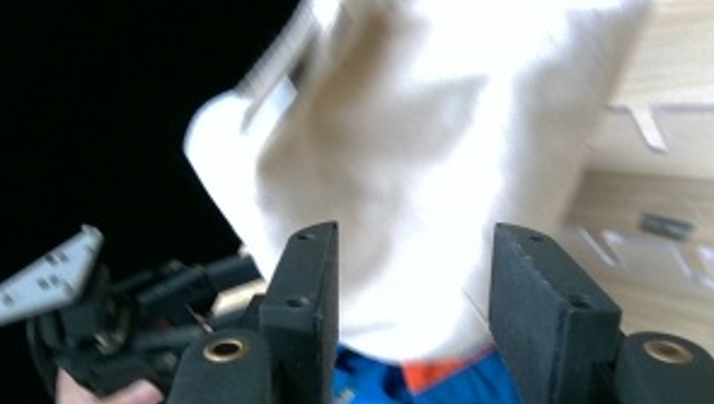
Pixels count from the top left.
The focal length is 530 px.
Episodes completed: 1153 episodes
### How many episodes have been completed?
1153 episodes.

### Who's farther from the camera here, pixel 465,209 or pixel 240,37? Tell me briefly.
I think pixel 240,37.

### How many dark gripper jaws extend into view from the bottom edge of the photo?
Two gripper jaws.

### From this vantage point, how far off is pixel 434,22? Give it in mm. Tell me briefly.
About 167 mm from the camera.

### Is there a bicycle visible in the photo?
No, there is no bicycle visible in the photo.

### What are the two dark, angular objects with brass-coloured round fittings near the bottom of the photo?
They are the jaws of the gripper.

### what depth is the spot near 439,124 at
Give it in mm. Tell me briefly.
I'd estimate 171 mm.

